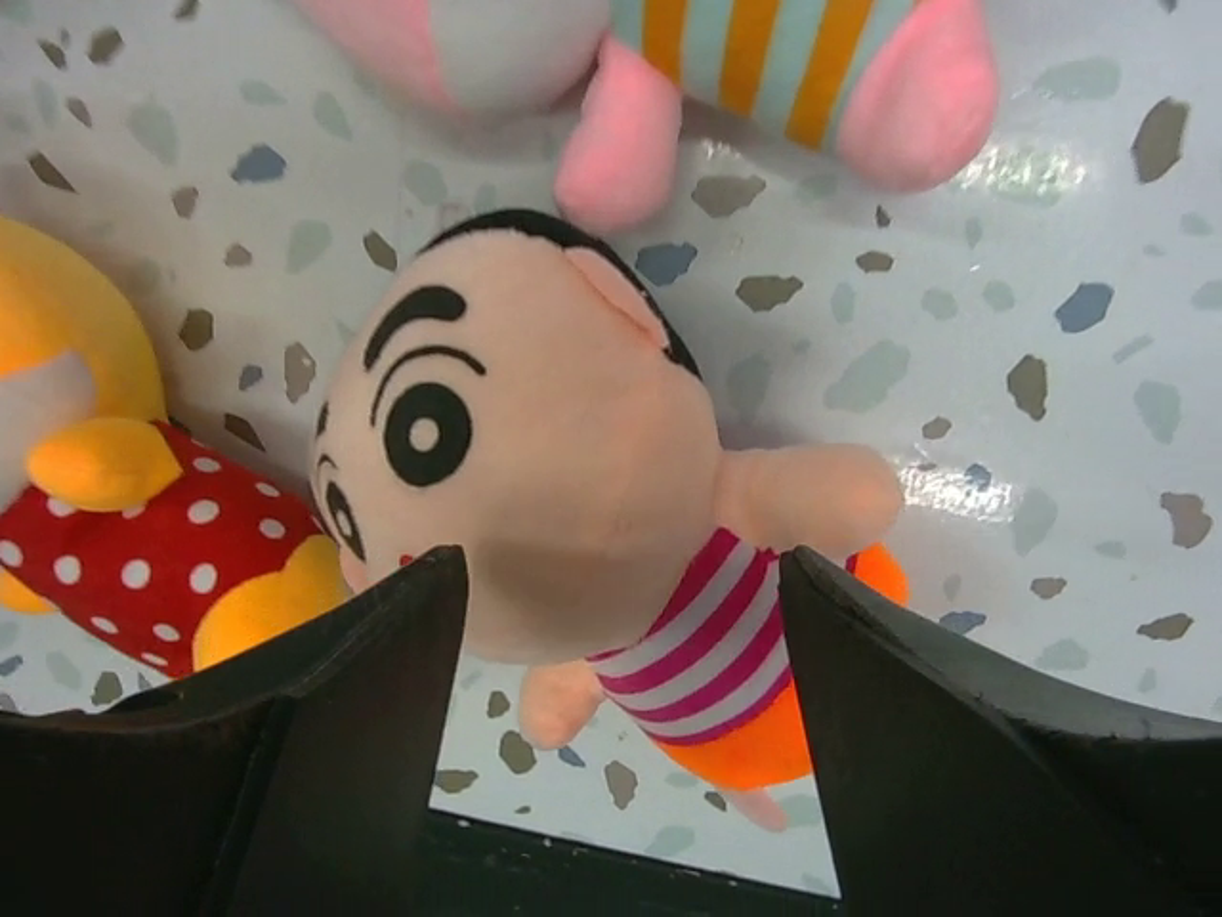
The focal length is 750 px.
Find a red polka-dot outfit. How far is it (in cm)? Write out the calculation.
Position in the image: (138, 577)
Opposite edges: (72, 619), (220, 457)
Apparent size = sqrt((220 - 72)^2 + (619 - 457)^2) = 219 px
Real size: about 6.2 cm
Distance from the camera = focal length * real size / apparent size = 750 * 6.2 / 219 = 21.2 cm
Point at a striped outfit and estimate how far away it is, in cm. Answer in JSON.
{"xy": [783, 65], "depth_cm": 16.2}
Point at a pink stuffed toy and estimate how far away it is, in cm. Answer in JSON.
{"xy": [884, 85], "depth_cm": 15.9}
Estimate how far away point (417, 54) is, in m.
0.17
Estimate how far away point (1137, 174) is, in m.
0.20
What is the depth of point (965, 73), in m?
0.15
